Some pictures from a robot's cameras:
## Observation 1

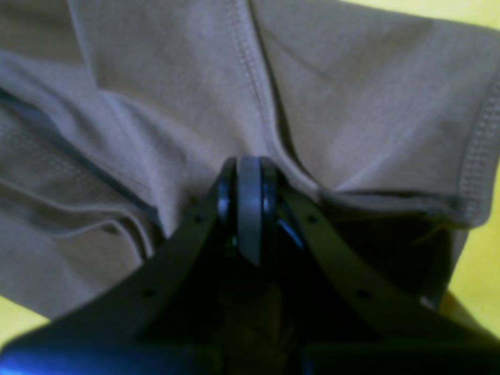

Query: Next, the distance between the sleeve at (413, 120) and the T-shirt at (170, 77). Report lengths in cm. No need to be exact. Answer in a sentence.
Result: A straight line from the sleeve at (413, 120) to the T-shirt at (170, 77) would be 10 cm long.
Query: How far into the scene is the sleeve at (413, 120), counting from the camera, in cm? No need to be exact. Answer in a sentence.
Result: Relative to the camera, the sleeve at (413, 120) sits at a depth of 10 cm.
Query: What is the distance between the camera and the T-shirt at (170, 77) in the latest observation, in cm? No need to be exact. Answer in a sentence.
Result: The depth of the T-shirt at (170, 77) in the latest observation is 13 cm.
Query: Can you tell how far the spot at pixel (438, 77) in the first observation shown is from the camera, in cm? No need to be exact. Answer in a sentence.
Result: The distance from the camera to the spot at pixel (438, 77) in the first observation shown is 10 cm.
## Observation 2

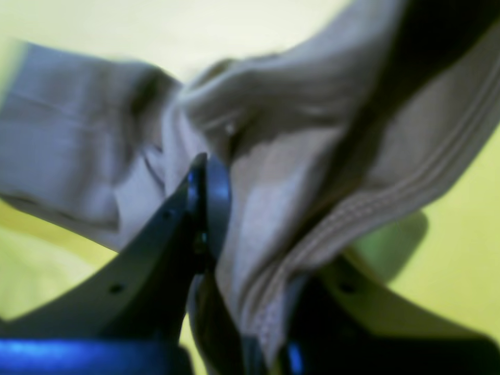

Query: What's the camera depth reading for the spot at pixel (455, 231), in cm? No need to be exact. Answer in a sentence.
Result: The camera is separated from the spot at pixel (455, 231) by 24 cm.
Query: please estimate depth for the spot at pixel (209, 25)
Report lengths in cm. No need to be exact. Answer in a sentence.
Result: The distance between the lens and the spot at pixel (209, 25) is 30 cm.
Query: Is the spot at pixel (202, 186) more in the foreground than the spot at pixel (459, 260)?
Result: yep
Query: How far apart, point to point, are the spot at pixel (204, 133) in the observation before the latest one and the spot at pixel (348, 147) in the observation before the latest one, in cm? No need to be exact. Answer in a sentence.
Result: Measured in 3D, the distance from the spot at pixel (204, 133) in the observation before the latest one to the spot at pixel (348, 147) in the observation before the latest one is 6 cm.
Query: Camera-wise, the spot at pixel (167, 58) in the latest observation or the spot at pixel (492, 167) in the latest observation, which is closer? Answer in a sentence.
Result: Of the spot at pixel (167, 58) in the latest observation and the spot at pixel (492, 167) in the latest observation, nearest the camera position is the spot at pixel (492, 167) in the latest observation.
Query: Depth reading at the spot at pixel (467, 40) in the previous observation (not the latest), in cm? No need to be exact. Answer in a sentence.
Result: Looking through the camera, the spot at pixel (467, 40) in the previous observation (not the latest) is about 10 cm away.
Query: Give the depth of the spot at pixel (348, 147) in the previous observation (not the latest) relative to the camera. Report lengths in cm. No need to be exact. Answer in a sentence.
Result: The spot at pixel (348, 147) in the previous observation (not the latest) lies at roughly 11 cm from the camera.
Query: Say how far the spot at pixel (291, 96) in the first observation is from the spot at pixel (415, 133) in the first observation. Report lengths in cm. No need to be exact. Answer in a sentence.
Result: The actual distance between the spot at pixel (291, 96) in the first observation and the spot at pixel (415, 133) in the first observation is close to 5 cm.
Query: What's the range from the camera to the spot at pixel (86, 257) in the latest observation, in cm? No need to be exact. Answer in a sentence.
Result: The spot at pixel (86, 257) in the latest observation has a depth from the camera of 25 cm.
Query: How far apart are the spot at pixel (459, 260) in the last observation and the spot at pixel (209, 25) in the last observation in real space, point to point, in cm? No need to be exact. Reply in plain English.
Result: Straight-line distance, the spot at pixel (459, 260) in the last observation to the spot at pixel (209, 25) in the last observation: 31 cm.
